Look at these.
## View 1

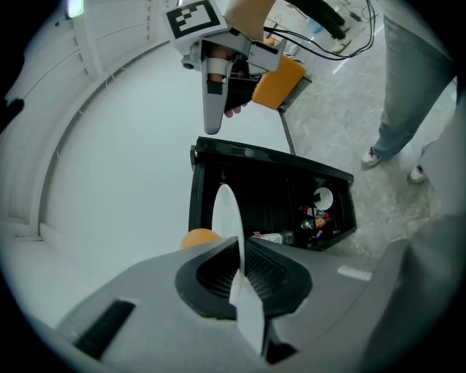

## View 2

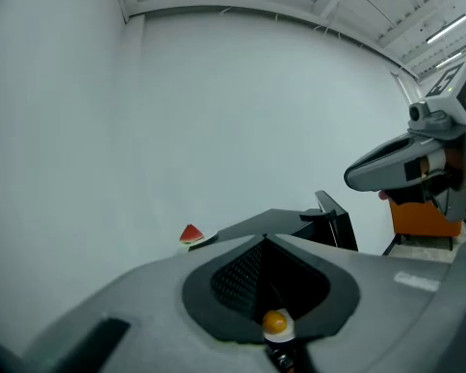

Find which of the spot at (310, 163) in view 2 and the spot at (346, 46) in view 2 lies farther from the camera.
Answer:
the spot at (346, 46) in view 2
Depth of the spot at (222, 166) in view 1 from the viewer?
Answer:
about 36.8 cm
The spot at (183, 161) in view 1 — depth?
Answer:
about 74.9 cm
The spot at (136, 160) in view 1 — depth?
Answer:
about 63.5 cm
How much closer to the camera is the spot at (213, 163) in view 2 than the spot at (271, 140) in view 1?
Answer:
41.8 cm
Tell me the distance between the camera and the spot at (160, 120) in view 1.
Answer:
about 78.0 cm
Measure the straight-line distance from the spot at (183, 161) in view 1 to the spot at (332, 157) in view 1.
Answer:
about 125.8 cm
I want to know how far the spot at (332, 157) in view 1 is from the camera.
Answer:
about 77.9 cm
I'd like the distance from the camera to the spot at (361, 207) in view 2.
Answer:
about 88.0 cm
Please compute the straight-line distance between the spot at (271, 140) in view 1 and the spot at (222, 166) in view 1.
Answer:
about 99.5 cm
